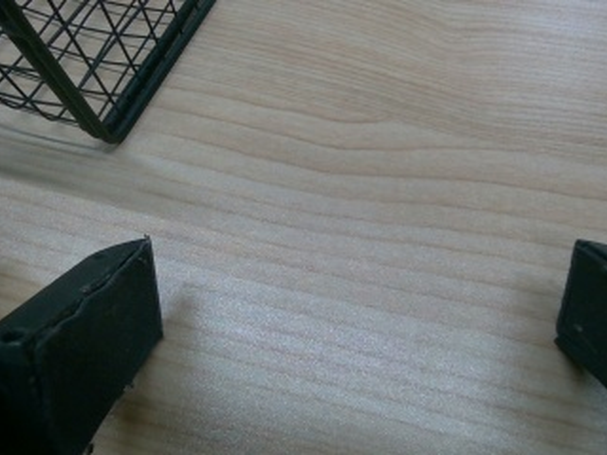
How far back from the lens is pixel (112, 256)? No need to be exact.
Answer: Roughly 3 inches.
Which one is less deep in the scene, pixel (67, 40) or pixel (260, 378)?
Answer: Pixel (260, 378).
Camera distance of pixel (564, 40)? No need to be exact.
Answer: Roughly 5 inches.
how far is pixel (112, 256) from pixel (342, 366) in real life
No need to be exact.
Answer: Roughly 2 inches.
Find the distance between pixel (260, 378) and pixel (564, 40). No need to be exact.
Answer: Roughly 6 inches.
